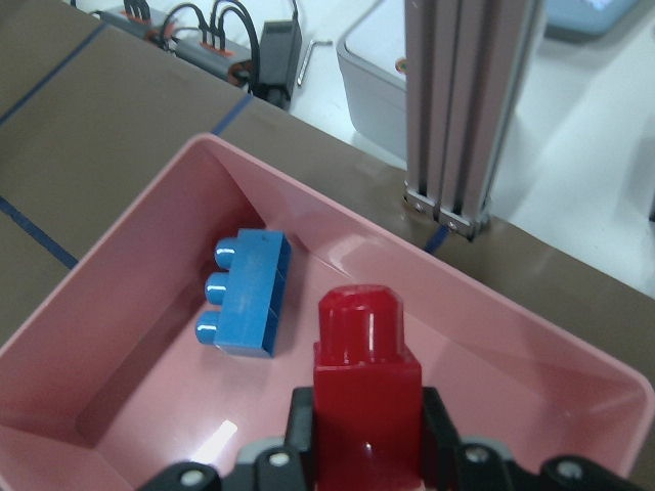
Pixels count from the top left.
Input: What's the range from the camera to the blue block?
Output: 36.0 centimeters.
Input: Judging from the image, how far is the point at (328, 254) from the point at (631, 171)?
Output: 32.5 centimeters.
